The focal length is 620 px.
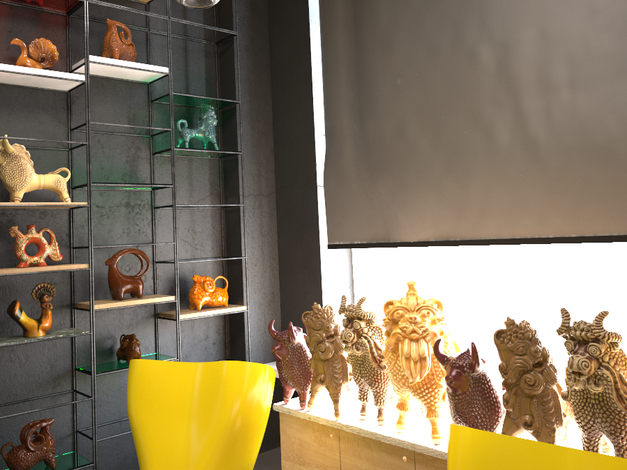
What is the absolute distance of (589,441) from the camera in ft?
6.84

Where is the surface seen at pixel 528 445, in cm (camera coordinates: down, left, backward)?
(50, -52, -151)

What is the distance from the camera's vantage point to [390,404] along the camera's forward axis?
314cm

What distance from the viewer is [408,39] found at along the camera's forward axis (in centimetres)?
330

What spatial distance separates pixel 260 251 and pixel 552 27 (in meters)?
2.30

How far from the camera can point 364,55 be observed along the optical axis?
3.55 m

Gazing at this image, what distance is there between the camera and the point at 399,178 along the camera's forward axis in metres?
3.36

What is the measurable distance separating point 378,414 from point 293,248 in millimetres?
1550

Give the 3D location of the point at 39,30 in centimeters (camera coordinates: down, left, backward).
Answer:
(-115, 154, -343)

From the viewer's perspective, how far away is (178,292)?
12.0 ft

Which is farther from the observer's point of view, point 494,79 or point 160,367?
point 494,79

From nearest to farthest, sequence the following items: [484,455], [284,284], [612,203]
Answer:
[484,455] < [612,203] < [284,284]

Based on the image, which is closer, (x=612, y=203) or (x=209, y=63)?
(x=612, y=203)

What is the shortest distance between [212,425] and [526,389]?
4.06ft

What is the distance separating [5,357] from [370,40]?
2615mm

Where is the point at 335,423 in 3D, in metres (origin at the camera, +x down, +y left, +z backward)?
(0.87, -0.10, -2.91)

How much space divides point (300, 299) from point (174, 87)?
5.27 ft

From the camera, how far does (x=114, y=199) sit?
370 centimetres

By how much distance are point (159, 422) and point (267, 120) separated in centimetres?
224

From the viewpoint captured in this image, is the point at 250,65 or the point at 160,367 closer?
the point at 160,367

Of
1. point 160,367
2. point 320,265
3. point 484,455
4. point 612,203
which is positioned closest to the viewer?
point 484,455

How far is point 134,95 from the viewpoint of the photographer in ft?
12.4

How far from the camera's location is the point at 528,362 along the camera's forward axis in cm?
214
